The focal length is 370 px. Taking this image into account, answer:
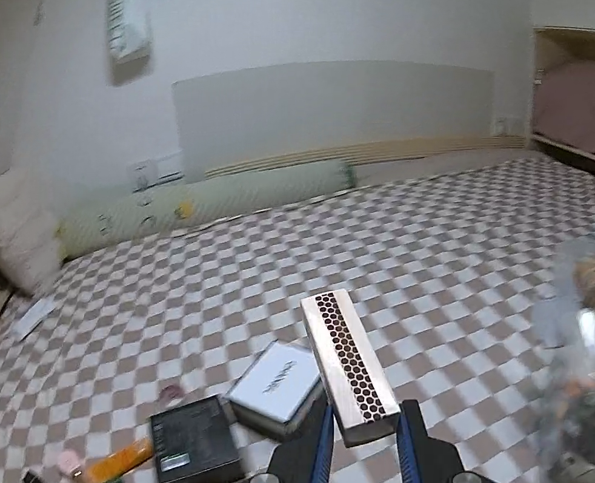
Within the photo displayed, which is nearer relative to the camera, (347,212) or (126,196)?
(347,212)

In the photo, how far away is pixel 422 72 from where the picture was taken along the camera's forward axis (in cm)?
117.1

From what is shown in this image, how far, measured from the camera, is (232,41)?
983 mm

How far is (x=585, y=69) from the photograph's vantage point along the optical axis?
3.464 feet

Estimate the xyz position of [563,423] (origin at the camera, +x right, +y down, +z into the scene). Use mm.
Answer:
(237, 155, 241)

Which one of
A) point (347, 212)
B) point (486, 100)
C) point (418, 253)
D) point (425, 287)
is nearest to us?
point (425, 287)

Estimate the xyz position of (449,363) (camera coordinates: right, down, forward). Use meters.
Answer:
(0.206, 0.163, 0.457)

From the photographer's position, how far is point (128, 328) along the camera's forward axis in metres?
0.63

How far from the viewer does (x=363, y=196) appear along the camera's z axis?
3.449 feet

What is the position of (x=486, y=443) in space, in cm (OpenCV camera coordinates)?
(20.8, 22.1, 33.1)

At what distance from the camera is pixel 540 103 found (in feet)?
4.16

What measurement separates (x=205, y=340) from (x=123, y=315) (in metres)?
0.22

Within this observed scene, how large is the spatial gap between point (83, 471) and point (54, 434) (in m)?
0.10

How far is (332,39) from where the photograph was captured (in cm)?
105.3

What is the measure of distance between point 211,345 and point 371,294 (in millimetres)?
283

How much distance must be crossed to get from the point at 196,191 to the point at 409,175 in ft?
2.18

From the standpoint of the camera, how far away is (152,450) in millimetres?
351

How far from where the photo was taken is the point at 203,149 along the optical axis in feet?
3.58

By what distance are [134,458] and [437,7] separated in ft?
4.82

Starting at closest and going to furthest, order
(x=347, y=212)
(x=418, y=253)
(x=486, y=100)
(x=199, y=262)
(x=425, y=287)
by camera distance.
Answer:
(x=425, y=287)
(x=418, y=253)
(x=199, y=262)
(x=347, y=212)
(x=486, y=100)

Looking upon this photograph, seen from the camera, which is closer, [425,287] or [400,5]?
[425,287]

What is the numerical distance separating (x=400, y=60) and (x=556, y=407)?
117.1 cm

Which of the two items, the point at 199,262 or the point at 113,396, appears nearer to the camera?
the point at 113,396
